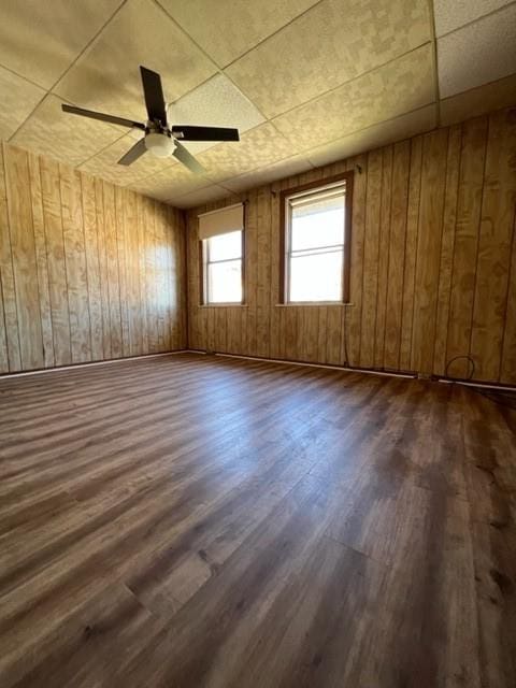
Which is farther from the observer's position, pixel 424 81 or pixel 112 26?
pixel 424 81

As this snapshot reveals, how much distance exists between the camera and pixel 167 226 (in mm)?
4980

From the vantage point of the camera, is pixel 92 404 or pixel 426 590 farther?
pixel 92 404

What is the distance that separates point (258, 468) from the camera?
55.1 inches

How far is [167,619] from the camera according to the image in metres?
0.70

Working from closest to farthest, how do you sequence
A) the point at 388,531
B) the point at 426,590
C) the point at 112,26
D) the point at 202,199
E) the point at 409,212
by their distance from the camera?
the point at 426,590 < the point at 388,531 < the point at 112,26 < the point at 409,212 < the point at 202,199

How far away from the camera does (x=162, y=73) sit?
219cm

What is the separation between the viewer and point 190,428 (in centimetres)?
187

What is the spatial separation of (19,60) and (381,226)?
11.7 ft

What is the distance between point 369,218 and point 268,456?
3.13 metres

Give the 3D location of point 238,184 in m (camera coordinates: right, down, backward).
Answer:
(-0.30, -2.44, -4.20)

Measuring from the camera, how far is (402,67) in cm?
216

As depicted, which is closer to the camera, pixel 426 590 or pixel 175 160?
pixel 426 590

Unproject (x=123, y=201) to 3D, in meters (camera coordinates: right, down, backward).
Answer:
(-2.12, -2.24, -4.30)

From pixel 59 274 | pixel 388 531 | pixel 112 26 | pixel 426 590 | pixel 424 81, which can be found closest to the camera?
pixel 426 590

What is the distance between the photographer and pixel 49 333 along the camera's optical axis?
12.0 ft

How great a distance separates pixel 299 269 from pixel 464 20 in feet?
8.54

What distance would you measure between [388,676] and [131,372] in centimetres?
361

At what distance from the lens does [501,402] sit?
2402mm

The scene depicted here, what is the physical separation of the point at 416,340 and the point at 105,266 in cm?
441

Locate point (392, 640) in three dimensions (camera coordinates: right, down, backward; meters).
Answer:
(0.33, 0.72, -0.66)

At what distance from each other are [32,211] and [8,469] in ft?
11.3

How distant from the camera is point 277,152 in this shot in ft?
11.0
